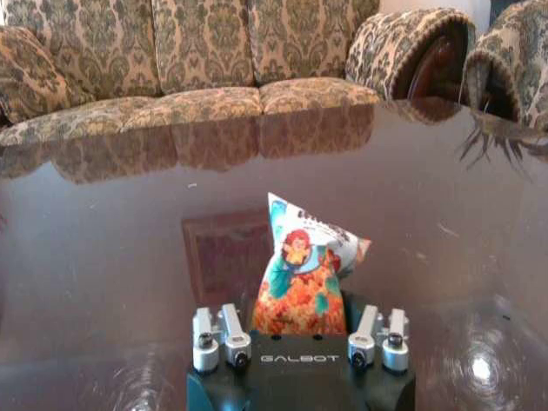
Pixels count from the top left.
Taking depth into account, what's the distance between the spot at pixel (x=197, y=111) and the spot at pixel (x=271, y=58)? Reply in plain English.
It comes to 64.1 cm.
What's the depth of the spot at pixel (x=271, y=58) in this frame? Reply in plain English.
About 155.3 cm.
From the camera, how far is the spot at pixel (x=0, y=56)? Reply in plain English.
It's about 114.9 cm away.
